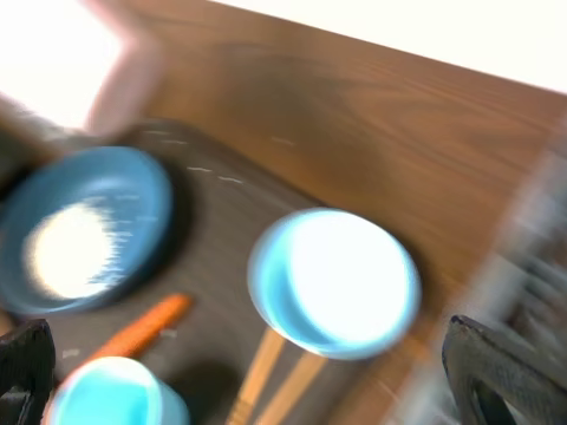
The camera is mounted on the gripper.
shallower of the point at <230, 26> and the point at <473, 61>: the point at <473, 61>
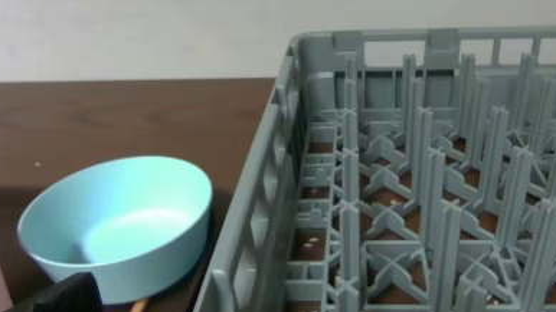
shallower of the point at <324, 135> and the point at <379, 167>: the point at <379, 167>
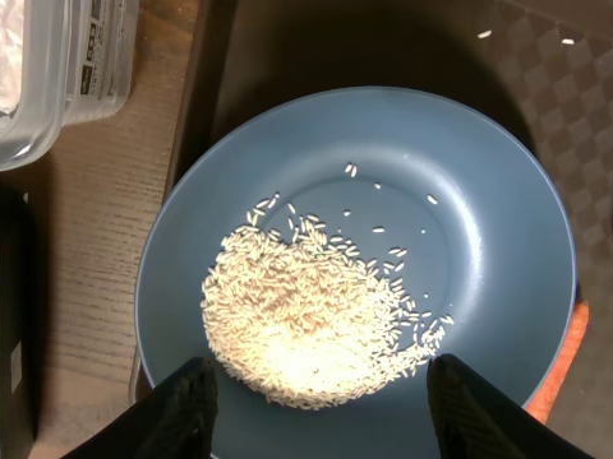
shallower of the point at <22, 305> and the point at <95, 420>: the point at <22, 305>
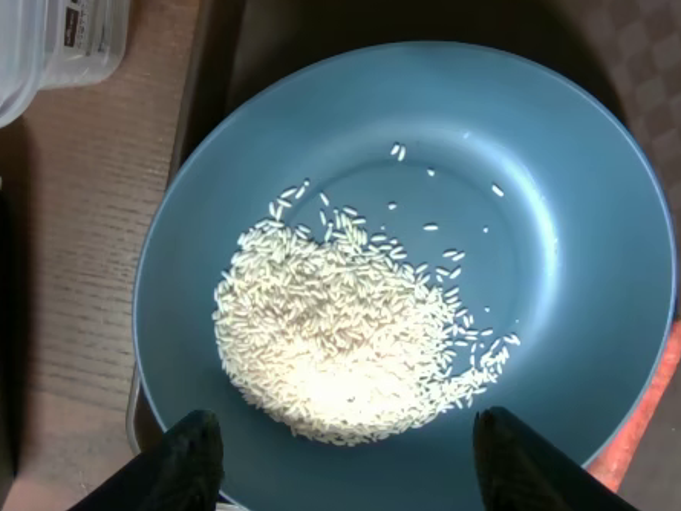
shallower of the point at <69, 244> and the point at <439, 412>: the point at <69, 244>
